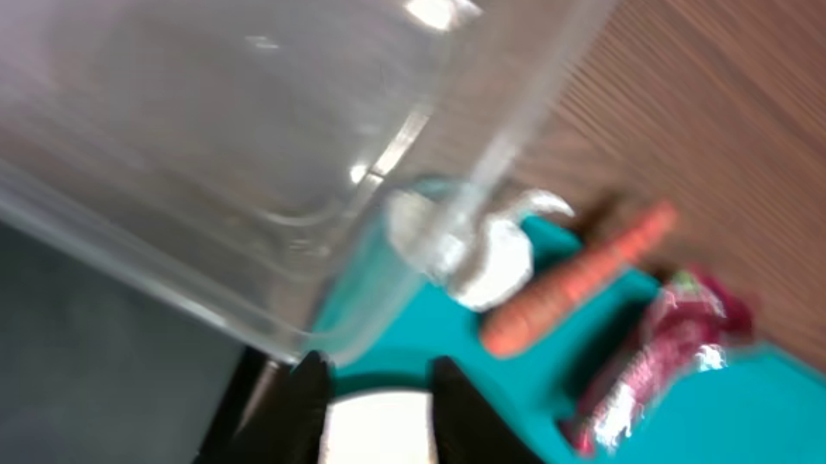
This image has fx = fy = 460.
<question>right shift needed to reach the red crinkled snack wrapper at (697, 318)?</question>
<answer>Yep.</answer>
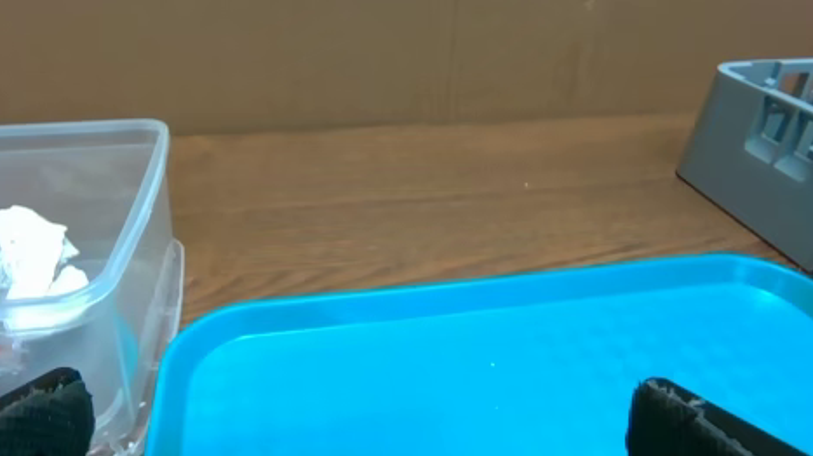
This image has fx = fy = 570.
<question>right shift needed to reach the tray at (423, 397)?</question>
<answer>Yep.</answer>
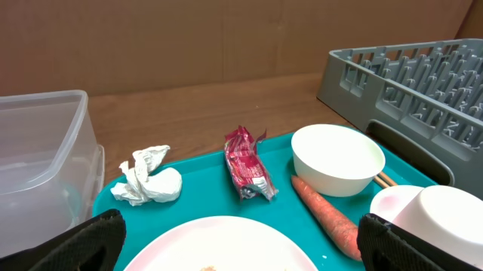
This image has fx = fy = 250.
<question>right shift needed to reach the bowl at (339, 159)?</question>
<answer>Yep.</answer>
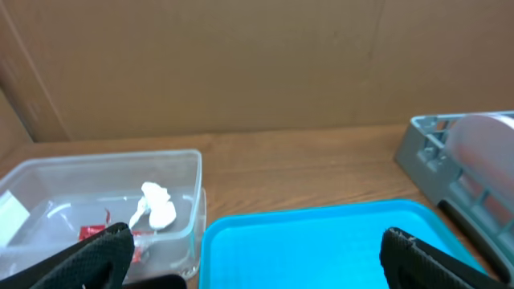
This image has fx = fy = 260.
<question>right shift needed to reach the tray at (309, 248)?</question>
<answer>Yep.</answer>
